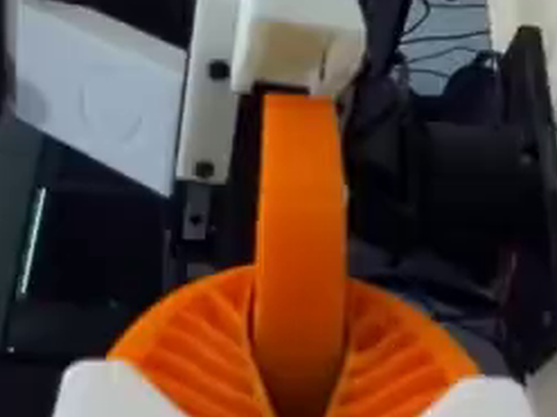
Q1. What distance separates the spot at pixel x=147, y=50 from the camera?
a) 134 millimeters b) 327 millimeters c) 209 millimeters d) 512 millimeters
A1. b)

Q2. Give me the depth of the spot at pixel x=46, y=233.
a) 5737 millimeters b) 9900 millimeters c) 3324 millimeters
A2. c)

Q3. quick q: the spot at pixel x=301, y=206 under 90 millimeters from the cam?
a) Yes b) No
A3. b)

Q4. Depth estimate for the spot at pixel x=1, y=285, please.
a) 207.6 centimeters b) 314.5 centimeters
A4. b)

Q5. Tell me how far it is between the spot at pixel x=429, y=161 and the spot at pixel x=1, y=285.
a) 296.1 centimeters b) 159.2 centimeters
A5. a)

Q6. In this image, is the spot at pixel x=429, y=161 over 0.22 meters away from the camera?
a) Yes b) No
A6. a)

